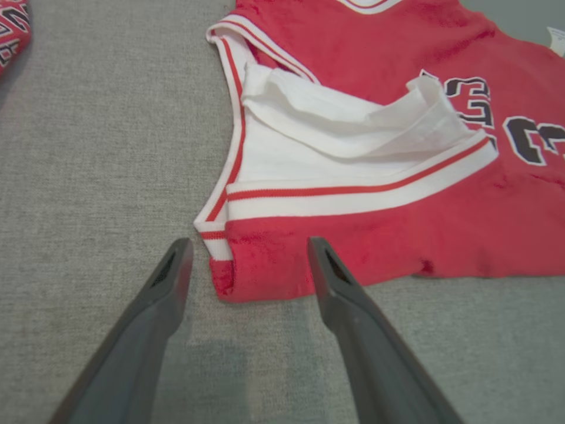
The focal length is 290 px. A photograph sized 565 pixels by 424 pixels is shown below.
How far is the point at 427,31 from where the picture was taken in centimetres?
23.9

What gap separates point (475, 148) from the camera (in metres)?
0.16

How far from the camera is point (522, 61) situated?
27.0 cm

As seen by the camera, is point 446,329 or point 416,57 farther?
point 416,57

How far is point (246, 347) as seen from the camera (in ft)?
0.40

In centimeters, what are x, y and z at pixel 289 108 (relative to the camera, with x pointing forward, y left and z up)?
(14.8, -0.3, 5.3)

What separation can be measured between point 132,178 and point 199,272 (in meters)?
0.06

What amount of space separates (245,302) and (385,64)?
19.0 cm

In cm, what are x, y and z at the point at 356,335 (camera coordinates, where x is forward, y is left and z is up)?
(6.9, -1.7, -2.9)

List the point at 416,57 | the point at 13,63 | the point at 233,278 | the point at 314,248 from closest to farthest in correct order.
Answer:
the point at 314,248, the point at 233,278, the point at 13,63, the point at 416,57

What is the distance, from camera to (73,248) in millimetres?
116

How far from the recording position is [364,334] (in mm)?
69

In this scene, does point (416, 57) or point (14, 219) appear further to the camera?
point (416, 57)

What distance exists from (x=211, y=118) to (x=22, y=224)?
10.4cm

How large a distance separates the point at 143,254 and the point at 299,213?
0.234 ft

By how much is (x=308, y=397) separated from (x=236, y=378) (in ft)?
0.10

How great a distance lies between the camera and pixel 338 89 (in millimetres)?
188

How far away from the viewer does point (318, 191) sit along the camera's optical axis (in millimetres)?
137

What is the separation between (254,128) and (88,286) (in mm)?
106

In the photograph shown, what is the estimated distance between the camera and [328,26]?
21.3 cm

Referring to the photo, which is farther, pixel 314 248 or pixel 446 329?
pixel 446 329

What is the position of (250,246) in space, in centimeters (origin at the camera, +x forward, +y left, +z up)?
(12.0, 1.3, -1.5)

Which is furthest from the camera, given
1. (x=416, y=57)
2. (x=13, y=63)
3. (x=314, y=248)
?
(x=416, y=57)
